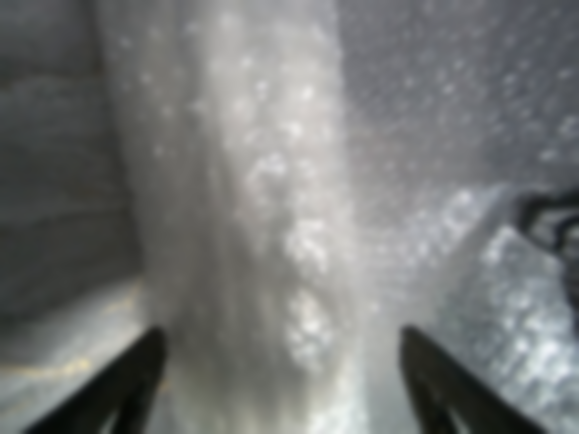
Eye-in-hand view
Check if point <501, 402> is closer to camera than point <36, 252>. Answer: Yes
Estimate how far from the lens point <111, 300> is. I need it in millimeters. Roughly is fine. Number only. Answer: 119
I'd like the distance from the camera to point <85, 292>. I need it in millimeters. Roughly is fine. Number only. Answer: 112
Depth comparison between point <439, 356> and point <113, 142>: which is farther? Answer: point <113, 142>
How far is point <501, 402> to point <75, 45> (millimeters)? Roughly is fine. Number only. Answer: 188
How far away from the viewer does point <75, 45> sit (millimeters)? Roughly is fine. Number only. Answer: 100
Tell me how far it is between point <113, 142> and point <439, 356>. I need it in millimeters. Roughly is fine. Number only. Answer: 154
